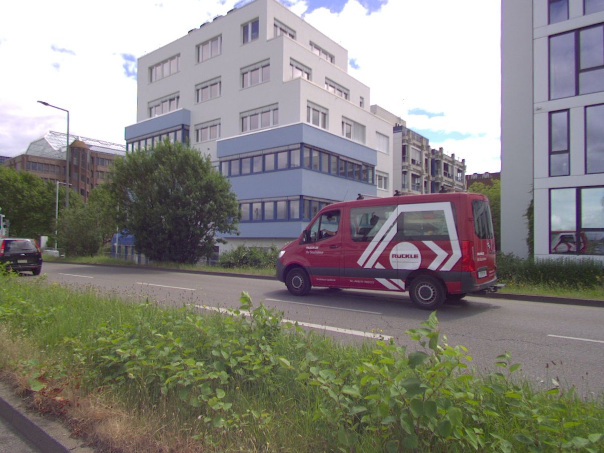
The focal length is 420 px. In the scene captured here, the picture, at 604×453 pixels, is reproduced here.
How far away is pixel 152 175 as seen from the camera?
1816 cm

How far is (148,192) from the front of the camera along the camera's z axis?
18.9 meters

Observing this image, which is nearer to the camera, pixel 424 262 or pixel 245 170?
pixel 424 262

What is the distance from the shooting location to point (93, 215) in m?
26.1

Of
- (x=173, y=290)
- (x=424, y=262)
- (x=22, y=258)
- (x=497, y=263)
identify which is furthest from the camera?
(x=22, y=258)

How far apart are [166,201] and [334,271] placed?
1158 centimetres

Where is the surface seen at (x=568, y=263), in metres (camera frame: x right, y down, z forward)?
(11.26, 1.54, 18.57)

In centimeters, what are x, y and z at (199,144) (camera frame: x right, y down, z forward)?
(-942, -734, 3744)

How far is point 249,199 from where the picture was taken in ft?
106

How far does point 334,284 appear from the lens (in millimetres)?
9754

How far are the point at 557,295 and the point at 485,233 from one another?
3.06m

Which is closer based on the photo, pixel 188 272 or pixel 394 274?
pixel 394 274

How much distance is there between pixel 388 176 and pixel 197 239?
27843mm

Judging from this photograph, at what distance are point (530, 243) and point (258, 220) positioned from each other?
1249 inches

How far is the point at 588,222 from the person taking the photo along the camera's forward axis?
63.8ft

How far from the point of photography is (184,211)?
1858 centimetres

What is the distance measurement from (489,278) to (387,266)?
194cm

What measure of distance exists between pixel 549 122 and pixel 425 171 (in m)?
42.5

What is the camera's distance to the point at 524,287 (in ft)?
24.7

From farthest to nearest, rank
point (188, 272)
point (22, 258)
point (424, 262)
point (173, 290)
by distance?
point (188, 272) > point (22, 258) > point (173, 290) > point (424, 262)

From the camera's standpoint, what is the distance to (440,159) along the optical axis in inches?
2703

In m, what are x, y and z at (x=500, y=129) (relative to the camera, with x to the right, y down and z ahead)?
(12.35, -5.92, 26.94)

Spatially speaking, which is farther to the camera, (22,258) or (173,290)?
(22,258)
